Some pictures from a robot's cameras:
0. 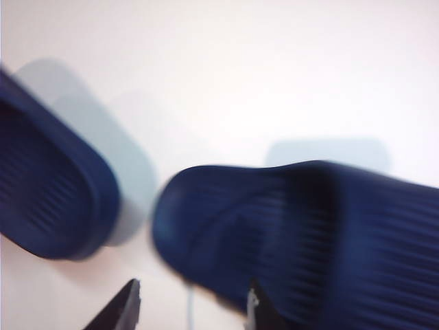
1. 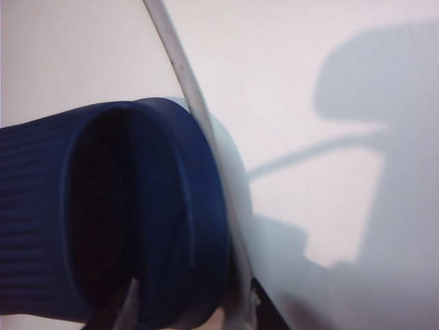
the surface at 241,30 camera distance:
0.14 metres
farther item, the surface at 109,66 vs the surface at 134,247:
The surface at 109,66
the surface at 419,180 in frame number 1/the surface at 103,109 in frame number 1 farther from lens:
The surface at 103,109 in frame number 1
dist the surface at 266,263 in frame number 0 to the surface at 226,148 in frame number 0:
0.10 metres
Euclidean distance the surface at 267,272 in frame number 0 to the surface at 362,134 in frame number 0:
0.12 metres
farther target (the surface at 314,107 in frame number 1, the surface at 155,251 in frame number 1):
The surface at 155,251 in frame number 1
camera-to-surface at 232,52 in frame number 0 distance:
0.29 metres
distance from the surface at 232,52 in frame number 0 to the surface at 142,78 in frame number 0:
0.10 metres
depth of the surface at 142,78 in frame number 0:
0.33 metres
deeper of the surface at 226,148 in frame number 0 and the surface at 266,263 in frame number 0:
The surface at 226,148 in frame number 0
